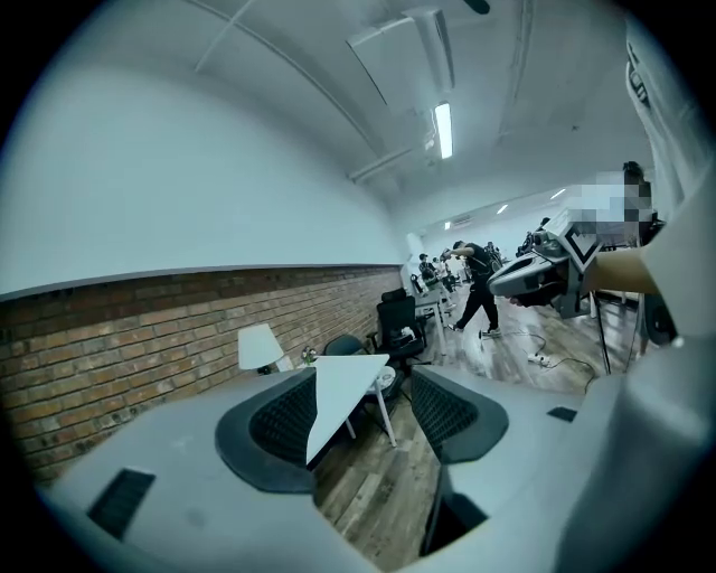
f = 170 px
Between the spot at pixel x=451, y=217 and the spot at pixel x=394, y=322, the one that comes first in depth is the spot at pixel x=394, y=322.
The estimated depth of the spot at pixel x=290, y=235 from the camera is 108.1 cm.
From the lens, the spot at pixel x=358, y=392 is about 64.5 cm away.
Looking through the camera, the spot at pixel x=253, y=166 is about 86.7 cm away.
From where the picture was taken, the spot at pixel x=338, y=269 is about 174.4 cm away.
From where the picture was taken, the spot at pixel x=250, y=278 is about 91.0 cm away.
